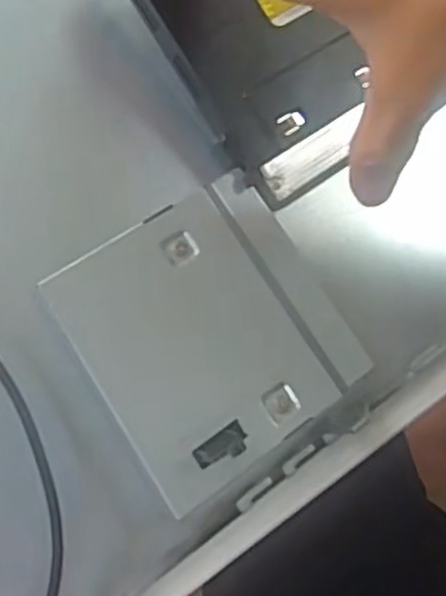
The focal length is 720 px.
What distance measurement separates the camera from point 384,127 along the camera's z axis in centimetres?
23.6

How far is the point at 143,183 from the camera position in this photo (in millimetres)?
282

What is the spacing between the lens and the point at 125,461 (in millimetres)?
266

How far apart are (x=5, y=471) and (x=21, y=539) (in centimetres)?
2.2

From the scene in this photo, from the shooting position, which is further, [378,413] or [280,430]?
[378,413]

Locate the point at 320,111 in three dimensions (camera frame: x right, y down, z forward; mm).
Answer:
(38, -75, 289)

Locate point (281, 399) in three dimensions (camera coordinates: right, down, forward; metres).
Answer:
(0.019, 0.035, 0.275)

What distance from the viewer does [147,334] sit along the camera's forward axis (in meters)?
0.263

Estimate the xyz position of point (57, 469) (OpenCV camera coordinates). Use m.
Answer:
(-0.059, 0.059, 0.259)

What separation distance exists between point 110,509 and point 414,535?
35.6 centimetres

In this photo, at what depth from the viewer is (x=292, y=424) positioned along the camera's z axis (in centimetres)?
27.3

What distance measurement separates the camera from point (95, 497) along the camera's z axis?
26.1 centimetres

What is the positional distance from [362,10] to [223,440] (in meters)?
0.148

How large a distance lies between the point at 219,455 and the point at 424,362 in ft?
0.321

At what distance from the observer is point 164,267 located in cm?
26.9

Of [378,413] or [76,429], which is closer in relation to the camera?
[76,429]

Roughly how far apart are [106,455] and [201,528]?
0.134ft

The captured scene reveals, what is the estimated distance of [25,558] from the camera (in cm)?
25.1

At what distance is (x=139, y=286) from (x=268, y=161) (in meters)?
0.075

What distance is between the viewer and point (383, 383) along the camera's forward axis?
301 mm
